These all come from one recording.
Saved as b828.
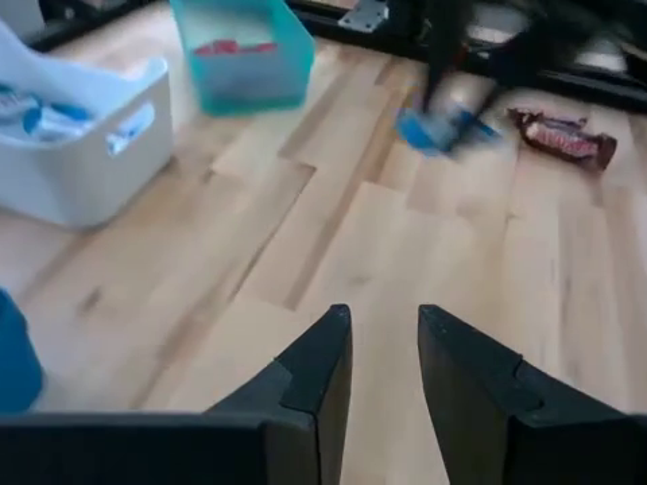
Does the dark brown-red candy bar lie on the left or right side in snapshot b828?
right
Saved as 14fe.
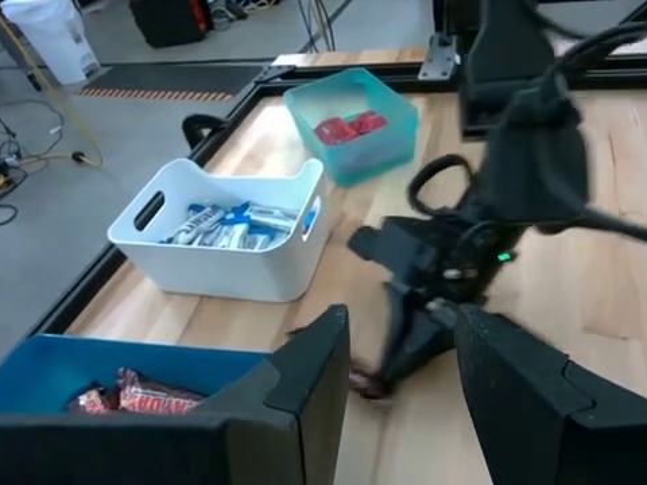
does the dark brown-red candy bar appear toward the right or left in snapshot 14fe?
left
